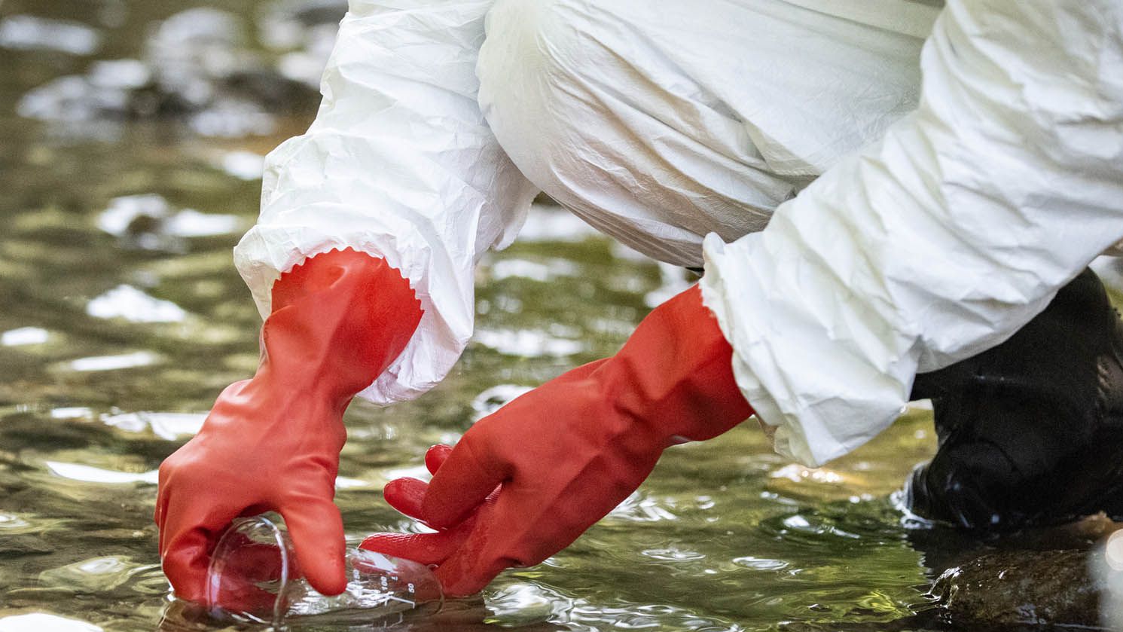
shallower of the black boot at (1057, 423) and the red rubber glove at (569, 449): red rubber glove
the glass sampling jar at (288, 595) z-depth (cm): 130.6
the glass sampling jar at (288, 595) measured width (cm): 6.2
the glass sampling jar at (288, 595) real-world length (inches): 5.3
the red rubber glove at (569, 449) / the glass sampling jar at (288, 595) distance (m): 0.183
